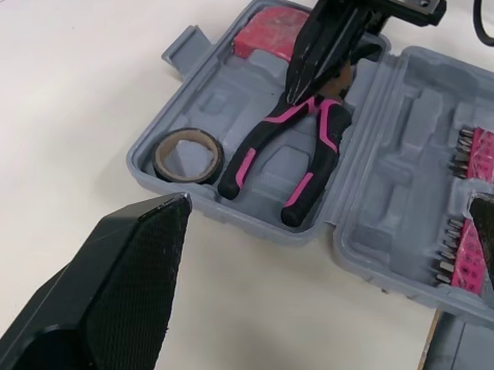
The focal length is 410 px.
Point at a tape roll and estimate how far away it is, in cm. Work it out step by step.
Location: (195, 135)
Endpoints: (154, 154), (223, 157)
Span in pixels = √((223 − 154)² + (157 − 154)²) = 69 px
Actual span ≈ 4.2 cm
Depth = focal length × actual span / span in pixels = 410 × 4.2 / 69 = 25.0 cm
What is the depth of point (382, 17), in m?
0.302
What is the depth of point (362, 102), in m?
0.289
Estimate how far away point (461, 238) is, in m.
0.234
